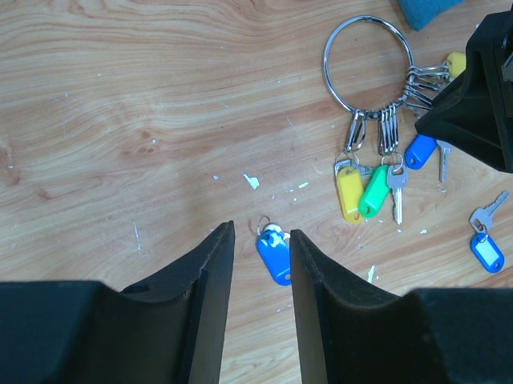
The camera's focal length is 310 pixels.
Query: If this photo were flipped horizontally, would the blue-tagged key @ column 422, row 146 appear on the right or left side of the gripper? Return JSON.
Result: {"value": "left"}
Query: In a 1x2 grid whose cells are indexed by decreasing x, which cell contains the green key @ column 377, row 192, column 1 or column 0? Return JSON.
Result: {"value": "column 0"}
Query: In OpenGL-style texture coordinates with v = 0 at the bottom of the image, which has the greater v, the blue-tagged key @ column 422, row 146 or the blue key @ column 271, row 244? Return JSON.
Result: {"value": "the blue-tagged key"}
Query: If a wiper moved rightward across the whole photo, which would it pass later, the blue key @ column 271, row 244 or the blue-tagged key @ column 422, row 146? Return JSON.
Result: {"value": "the blue-tagged key"}
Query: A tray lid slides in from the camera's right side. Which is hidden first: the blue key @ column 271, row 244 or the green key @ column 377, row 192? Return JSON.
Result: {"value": "the green key"}
